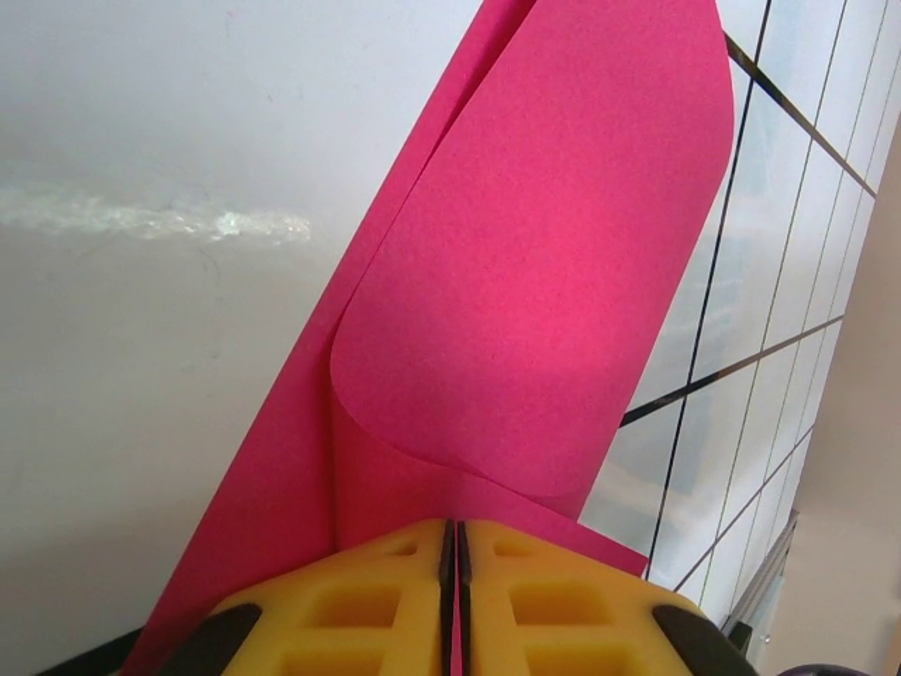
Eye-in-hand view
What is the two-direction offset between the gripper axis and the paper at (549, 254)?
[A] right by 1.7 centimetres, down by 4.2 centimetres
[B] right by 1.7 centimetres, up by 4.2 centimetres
B
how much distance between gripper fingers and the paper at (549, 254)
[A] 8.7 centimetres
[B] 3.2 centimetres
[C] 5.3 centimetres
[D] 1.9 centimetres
C
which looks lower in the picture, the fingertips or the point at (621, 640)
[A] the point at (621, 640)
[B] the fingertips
A
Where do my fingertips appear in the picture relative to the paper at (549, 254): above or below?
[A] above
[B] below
B
